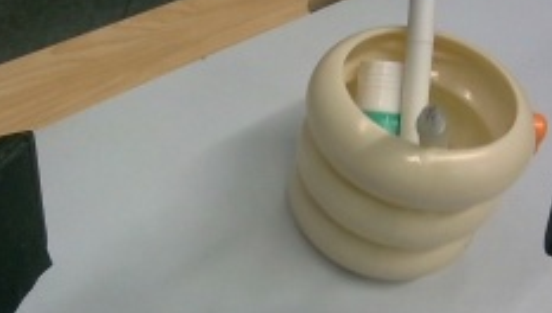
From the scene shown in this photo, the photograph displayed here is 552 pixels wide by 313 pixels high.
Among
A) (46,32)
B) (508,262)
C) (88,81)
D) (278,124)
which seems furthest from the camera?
(46,32)

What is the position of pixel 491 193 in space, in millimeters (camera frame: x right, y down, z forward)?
(89, 15, 219)

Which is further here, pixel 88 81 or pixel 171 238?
pixel 88 81

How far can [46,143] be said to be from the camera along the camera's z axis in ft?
1.017

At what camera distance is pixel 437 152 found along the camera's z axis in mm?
210

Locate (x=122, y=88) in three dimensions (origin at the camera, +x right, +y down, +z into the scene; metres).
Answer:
(-0.115, -0.050, 0.375)

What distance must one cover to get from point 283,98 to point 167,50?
115mm

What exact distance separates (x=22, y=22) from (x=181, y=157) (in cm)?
124.2

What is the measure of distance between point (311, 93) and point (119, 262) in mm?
133

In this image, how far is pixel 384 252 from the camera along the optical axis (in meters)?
0.252

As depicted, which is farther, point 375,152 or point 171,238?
point 171,238

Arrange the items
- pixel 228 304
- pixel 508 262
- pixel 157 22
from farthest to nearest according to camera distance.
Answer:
pixel 157 22, pixel 508 262, pixel 228 304

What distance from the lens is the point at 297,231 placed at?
11.48 inches

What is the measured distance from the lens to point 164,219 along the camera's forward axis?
28.6cm

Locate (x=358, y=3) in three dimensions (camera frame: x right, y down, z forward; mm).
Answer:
(71, -131, 439)

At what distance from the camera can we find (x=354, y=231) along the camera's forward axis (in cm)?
24.6

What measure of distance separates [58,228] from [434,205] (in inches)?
7.62

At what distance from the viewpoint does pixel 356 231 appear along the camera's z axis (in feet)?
0.800

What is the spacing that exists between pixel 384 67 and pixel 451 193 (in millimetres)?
73

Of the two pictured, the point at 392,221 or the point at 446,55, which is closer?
the point at 392,221

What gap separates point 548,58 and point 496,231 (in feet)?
0.617

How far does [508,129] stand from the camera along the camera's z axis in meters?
0.234

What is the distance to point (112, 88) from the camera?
1.228ft
